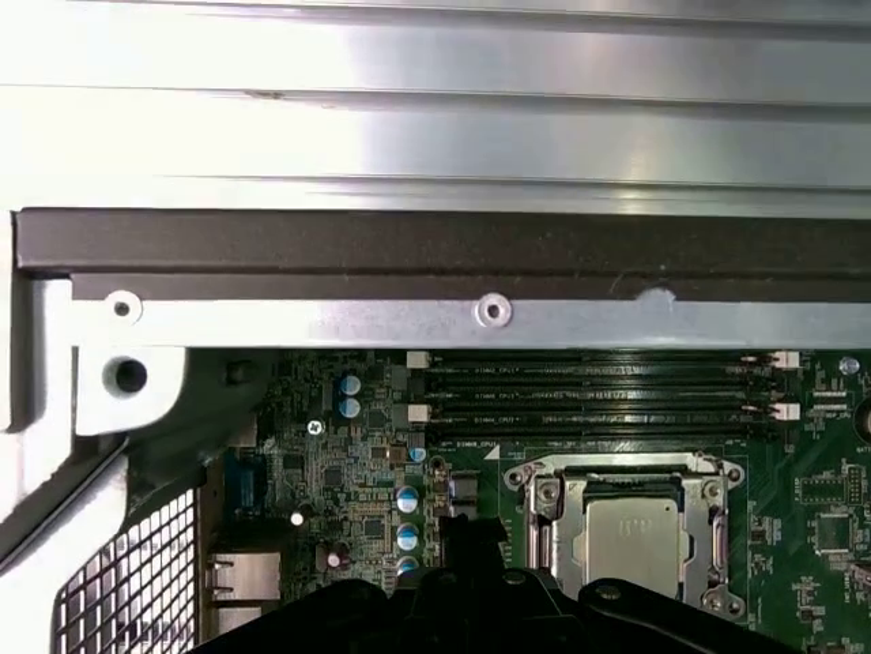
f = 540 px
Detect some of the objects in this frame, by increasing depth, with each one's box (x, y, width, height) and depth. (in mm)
blue silver capacitor: [396, 523, 23, 29], 212 mm
blue silver capacitor: [339, 398, 23, 22], 212 mm
blue silver capacitor: [396, 486, 23, 28], 212 mm
blue silver capacitor: [339, 375, 23, 21], 212 mm
metal CPU socket: [505, 452, 239, 167], 217 mm
blue silver capacitor: [396, 556, 23, 19], 218 mm
black memory slot: [426, 375, 352, 21], 220 mm
black memory slot: [427, 422, 350, 19], 220 mm
green motherboard: [225, 350, 646, 304], 220 mm
black memory slot: [433, 350, 337, 18], 221 mm
black memory slot: [426, 360, 340, 23], 222 mm

